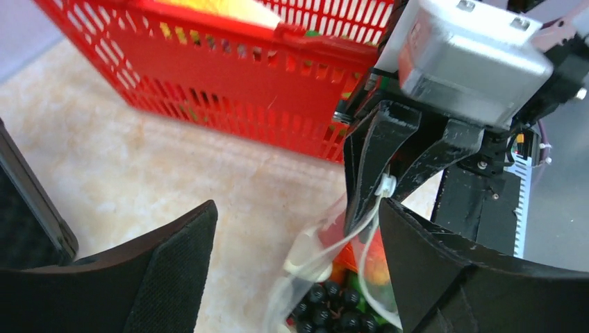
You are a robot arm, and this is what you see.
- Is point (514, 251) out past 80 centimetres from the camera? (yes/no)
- No
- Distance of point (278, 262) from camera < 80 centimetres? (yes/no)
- Yes
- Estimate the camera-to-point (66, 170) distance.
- 42.6 centimetres
